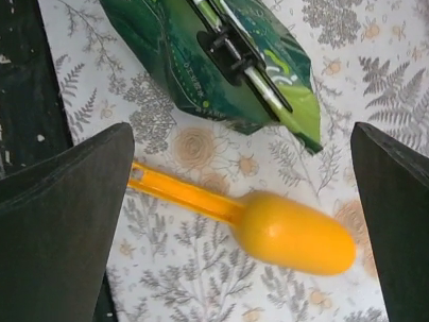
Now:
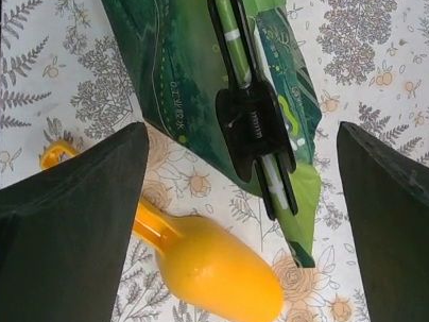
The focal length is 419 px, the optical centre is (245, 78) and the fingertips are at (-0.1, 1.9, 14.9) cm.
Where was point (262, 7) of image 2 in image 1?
out of view
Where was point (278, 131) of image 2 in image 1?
[246, 47]
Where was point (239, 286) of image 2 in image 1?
[306, 236]
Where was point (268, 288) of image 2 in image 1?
[335, 236]
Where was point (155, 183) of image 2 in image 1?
[212, 175]
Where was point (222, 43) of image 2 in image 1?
[194, 7]
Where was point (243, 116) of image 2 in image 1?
[221, 44]
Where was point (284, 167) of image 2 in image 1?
[267, 77]
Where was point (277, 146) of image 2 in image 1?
[250, 58]
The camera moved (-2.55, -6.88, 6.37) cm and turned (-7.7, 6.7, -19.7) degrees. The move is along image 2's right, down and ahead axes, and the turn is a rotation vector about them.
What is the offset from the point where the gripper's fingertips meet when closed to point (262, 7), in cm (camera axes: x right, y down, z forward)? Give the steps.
In image 1: out of view, so can't triangulate
Depth by eye ≈ 21.8 cm
Right of the camera = (x - centre x) * depth / focal length = (262 - 245) * 21.8 / 419 = 0.9 cm
Down from the camera = (y - centre y) * depth / focal length = (7 - 78) * 21.8 / 419 = -3.7 cm
From the fingertips = (right, down, depth) - fingertips = (0.9, -3.7, 21.8) - (-0.1, 1.9, 14.9) = (1.0, -5.6, 6.9) cm
Between the fingers? no
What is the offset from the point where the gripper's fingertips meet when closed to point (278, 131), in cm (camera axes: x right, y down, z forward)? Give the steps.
In image 1: (246, 47)
Lens distortion: small
Without the rotation = (246, 47) rotated by (7.7, -6.7, 19.7) degrees = (218, -16)
Disparity in y = -16 - 131 = -147 px
Pixels from centre = -16 - 78 = -94 px
Depth = (focal length * move down - pixels from centre * move ahead) / disparity = (419 * (-6.88) - (-94) * 6.37) / (-147) = (-2882.72 - (-598.78)) / (-147) = -2283.94 / (-147) = 15.5 cm
Right of the camera = (x - centre x) * depth / focal length = (278 - 245) * 15.5 / 419 = 1.2 cm
Down from the camera = (y - centre y) * depth / focal length = (131 - 78) * 15.5 / 419 = 2.0 cm
From the fingertips = (right, down, depth) - fingertips = (1.2, 2.0, 15.5) - (-0.1, 1.9, 14.9) = (1.3, 0.1, 0.6) cm
Between the fingers? yes
